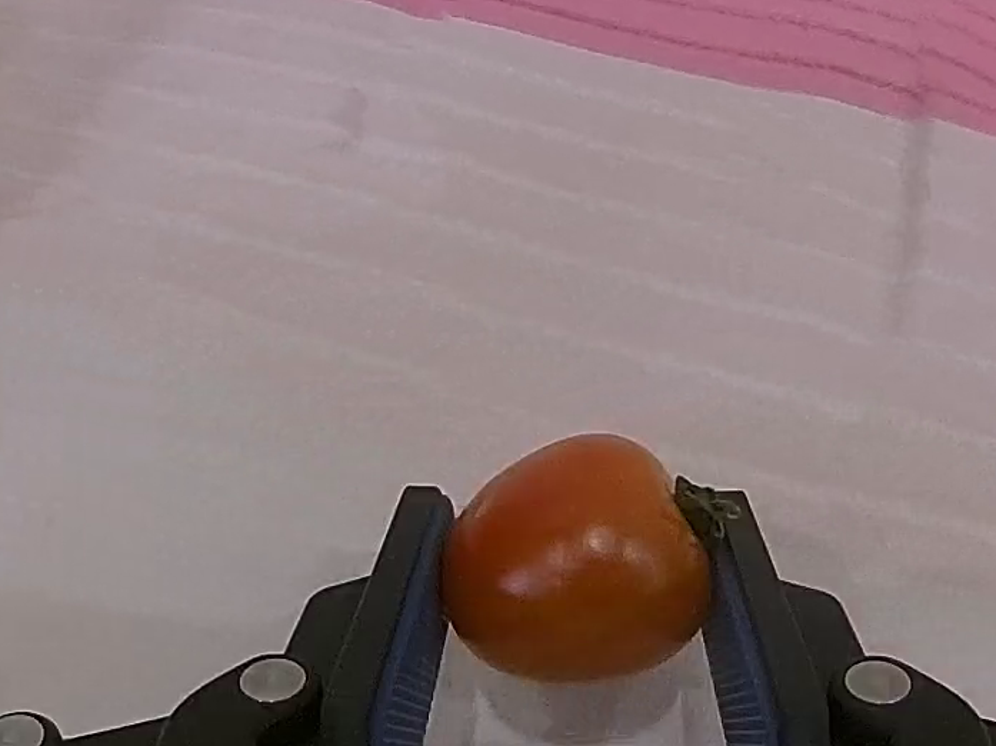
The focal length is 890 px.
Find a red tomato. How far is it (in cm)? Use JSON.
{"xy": [578, 558], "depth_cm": 10.2}
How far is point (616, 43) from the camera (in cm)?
25.2
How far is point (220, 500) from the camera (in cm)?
16.2
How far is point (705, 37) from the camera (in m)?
0.25
